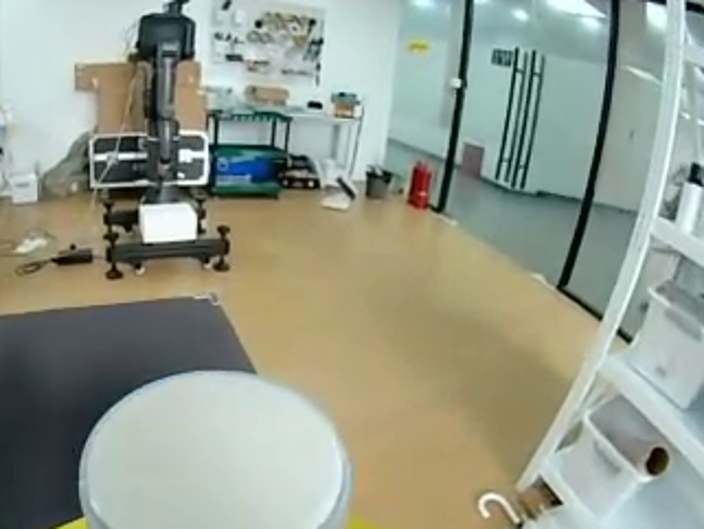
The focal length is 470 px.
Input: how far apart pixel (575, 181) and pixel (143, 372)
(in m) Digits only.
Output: 3.33
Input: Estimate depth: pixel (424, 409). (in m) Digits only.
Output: 1.78
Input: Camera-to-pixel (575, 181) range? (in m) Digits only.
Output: 3.11
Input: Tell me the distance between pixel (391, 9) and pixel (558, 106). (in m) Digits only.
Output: 2.20
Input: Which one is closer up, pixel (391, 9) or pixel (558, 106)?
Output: pixel (558, 106)
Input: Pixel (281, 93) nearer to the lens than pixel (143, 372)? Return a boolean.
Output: false
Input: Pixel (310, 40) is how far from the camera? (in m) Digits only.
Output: 4.19
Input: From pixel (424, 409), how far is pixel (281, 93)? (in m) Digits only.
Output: 3.42
